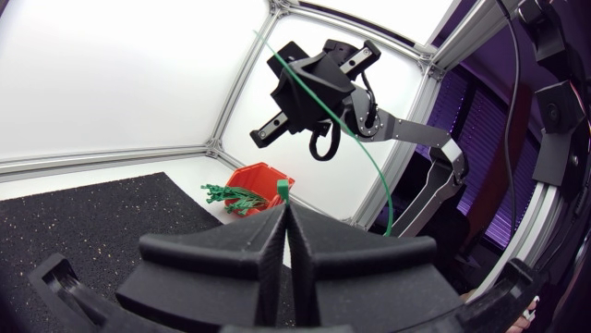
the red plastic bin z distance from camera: 75 cm
